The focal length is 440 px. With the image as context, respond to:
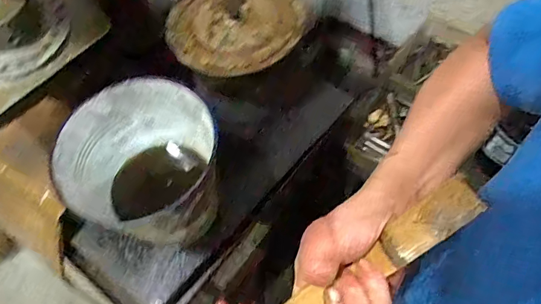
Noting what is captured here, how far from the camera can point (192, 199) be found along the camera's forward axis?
0.70 meters

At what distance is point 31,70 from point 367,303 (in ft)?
2.06

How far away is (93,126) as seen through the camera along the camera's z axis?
733 millimetres

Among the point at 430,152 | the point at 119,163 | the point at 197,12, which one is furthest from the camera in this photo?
the point at 197,12

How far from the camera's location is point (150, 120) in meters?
0.76

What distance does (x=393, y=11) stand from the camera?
5.004 ft

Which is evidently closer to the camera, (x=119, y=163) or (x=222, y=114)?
(x=119, y=163)

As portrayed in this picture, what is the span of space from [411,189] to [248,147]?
64.4cm

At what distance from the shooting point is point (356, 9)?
158.8 centimetres

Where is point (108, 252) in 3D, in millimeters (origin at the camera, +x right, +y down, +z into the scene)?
(-292, 182, 790)

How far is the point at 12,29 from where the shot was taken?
67.9cm

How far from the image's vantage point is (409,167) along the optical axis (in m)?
0.34

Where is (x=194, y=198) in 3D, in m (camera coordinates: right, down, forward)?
(-0.121, 0.074, 0.699)

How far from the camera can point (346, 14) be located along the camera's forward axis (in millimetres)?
1616

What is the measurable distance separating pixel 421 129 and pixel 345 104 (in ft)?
2.35

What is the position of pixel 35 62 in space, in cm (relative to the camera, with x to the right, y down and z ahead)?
(-37.2, -14.2, 69.3)

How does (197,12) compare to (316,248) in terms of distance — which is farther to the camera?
(197,12)

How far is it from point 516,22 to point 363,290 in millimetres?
229

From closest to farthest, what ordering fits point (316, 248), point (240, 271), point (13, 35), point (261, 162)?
point (316, 248)
point (13, 35)
point (261, 162)
point (240, 271)

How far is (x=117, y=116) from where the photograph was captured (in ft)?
2.44

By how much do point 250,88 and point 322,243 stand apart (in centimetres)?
64.8

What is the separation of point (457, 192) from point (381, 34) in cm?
148.3

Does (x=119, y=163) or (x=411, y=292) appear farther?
(x=119, y=163)
